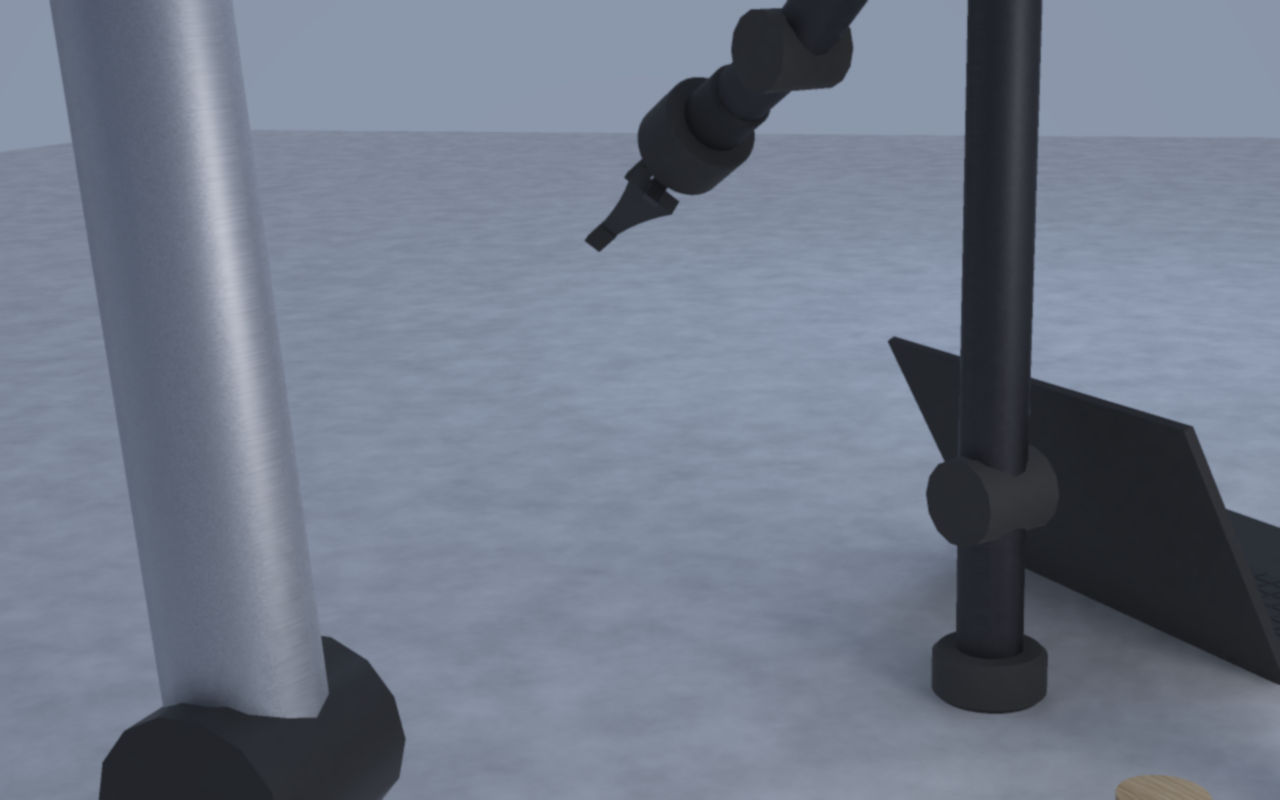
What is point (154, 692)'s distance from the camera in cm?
127.6

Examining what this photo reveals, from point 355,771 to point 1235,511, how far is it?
1.049m

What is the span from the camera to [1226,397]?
2.042m

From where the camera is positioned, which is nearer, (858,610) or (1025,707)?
(1025,707)

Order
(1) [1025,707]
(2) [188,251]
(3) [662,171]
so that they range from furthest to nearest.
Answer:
(3) [662,171]
(1) [1025,707]
(2) [188,251]

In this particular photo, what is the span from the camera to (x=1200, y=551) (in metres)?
1.206

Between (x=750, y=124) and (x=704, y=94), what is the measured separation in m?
0.043

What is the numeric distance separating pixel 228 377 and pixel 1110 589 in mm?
829

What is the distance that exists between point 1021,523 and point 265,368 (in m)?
0.588

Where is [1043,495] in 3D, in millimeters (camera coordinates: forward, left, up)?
(1178, -275, -65)

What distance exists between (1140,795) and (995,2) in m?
0.492

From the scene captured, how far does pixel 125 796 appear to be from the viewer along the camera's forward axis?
806 millimetres

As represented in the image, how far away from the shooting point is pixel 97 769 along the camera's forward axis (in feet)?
3.776

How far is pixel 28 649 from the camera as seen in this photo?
1369 mm

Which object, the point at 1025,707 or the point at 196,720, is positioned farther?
the point at 1025,707

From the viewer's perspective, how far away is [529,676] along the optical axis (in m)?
1.283

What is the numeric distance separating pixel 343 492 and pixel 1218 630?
0.893m

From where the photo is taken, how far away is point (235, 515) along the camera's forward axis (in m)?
0.782

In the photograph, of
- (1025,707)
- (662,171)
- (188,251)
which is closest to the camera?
(188,251)

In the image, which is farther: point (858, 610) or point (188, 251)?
point (858, 610)

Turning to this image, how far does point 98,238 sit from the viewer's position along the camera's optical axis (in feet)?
2.502

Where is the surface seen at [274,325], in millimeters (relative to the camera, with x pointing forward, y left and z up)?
(797, 169, 34)

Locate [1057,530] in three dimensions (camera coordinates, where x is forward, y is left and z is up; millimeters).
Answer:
(1383, -334, -104)
